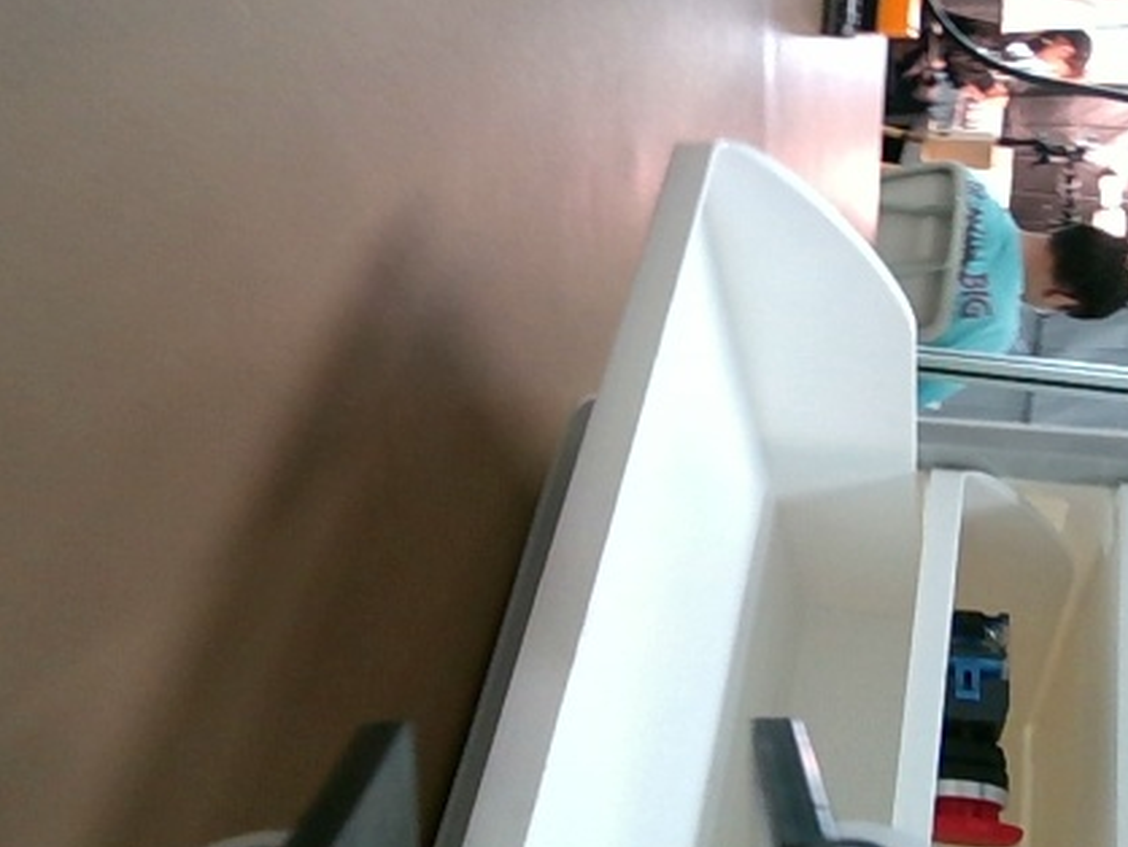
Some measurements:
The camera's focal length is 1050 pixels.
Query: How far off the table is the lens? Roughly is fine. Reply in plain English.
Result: The camera is 157 millimeters above the table.
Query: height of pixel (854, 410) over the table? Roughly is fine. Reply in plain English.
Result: Relative to the table, the height of pixel (854, 410) is 119 millimeters.
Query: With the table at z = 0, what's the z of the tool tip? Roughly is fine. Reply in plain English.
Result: The fingertips are 106 millimeters off the table.
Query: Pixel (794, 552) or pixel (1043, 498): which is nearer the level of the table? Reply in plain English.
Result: Of pixel (794, 552) and pixel (1043, 498), pixel (794, 552) is lower.
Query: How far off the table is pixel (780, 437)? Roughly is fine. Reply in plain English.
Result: Relative to the table, the height of pixel (780, 437) is 94 millimeters.
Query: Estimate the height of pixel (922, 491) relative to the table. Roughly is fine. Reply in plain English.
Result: Measured up from the table, pixel (922, 491) is at 144 millimeters.
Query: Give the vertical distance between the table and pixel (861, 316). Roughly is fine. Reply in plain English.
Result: Measured up from the table, pixel (861, 316) is at 121 millimeters.
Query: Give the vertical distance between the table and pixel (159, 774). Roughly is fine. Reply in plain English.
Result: Relative to the table, the height of pixel (159, 774) is 0 millimeters.
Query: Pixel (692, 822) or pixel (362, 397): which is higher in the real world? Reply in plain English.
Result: The one that's higher is pixel (692, 822).
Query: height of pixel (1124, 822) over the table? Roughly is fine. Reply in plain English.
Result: Relative to the table, the height of pixel (1124, 822) is 215 millimeters.
